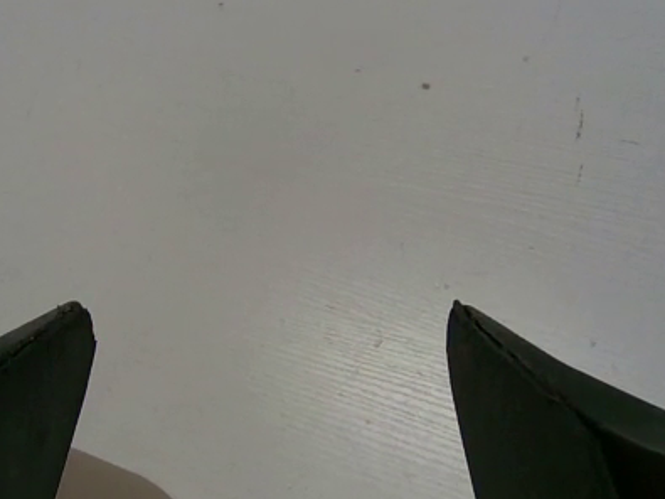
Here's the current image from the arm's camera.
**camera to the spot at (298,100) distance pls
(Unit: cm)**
approximately 51 cm

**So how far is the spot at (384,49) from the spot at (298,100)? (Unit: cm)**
approximately 8 cm

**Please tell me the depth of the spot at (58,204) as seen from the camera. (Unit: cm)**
approximately 52 cm

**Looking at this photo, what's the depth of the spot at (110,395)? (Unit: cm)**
approximately 44 cm

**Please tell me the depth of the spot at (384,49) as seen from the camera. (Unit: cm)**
approximately 51 cm

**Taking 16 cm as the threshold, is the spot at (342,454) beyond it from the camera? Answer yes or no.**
yes

